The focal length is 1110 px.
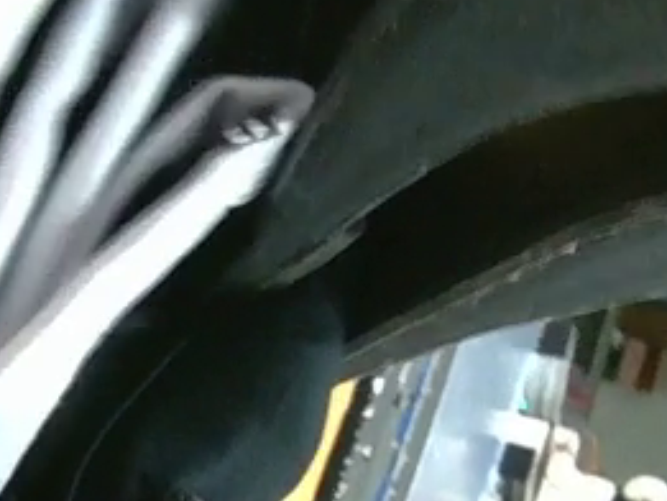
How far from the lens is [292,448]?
5.98 inches

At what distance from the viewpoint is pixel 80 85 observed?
0.116 metres

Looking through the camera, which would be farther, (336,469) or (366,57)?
(336,469)

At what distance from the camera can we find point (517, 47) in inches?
3.36

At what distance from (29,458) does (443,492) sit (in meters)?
0.511

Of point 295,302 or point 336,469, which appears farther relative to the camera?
point 336,469

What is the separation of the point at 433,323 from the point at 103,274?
0.161 feet

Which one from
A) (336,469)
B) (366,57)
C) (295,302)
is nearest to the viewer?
(366,57)

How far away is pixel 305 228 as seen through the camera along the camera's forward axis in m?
0.131

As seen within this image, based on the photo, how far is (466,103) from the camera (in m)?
0.099

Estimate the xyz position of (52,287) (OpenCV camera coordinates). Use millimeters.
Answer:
(-30, 4, 116)

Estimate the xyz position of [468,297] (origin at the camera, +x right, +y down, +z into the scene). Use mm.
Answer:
(15, 6, 135)

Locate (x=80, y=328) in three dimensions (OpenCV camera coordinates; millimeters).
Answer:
(-26, 8, 112)

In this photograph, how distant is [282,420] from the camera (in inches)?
5.80

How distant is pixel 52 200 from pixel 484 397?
0.583 meters

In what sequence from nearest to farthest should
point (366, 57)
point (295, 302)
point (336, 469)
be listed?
point (366, 57), point (295, 302), point (336, 469)

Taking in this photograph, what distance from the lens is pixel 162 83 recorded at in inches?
4.84

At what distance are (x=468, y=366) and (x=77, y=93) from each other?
0.477 m

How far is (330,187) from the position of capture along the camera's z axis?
123 mm

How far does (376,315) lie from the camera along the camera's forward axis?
148 mm

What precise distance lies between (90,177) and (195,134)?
0.044ft

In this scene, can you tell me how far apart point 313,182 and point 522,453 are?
0.832 metres
